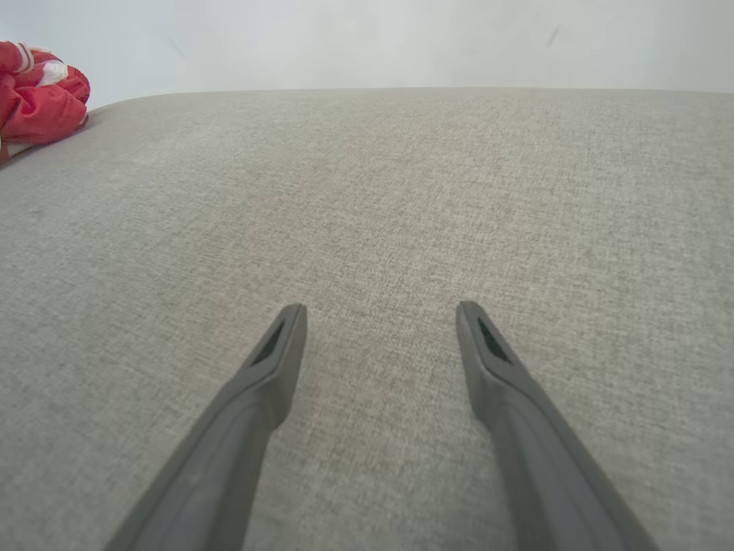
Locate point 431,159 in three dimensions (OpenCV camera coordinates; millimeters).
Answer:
(31, -56, 182)

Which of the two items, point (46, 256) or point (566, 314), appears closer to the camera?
point (566, 314)

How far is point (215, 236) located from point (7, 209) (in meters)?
0.179

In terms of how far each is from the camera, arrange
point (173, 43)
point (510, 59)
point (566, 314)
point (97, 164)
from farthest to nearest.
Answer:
point (173, 43) → point (510, 59) → point (97, 164) → point (566, 314)

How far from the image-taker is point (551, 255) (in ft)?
0.380

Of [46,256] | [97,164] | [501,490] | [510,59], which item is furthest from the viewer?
[510,59]

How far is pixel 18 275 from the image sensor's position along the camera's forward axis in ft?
0.575

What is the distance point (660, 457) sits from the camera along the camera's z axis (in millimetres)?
70

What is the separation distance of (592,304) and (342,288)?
0.249 ft

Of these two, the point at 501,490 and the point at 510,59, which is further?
the point at 510,59

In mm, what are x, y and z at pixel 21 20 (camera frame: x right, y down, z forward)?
(-691, -511, 781)

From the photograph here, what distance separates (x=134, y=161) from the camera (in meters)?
0.259

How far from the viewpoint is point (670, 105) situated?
0.186m

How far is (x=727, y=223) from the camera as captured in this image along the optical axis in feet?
0.369

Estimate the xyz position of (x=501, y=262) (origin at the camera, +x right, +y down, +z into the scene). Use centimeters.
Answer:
(4.3, -0.4, 11.8)

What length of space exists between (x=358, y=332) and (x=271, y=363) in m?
0.030

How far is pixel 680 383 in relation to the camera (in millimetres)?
79

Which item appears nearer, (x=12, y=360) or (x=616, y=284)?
(x=616, y=284)

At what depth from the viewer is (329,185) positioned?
18.1 cm

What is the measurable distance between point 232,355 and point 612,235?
0.418ft

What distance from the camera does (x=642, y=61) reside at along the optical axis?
1.224 feet

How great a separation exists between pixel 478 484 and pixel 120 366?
113 millimetres

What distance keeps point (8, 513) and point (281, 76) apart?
616mm
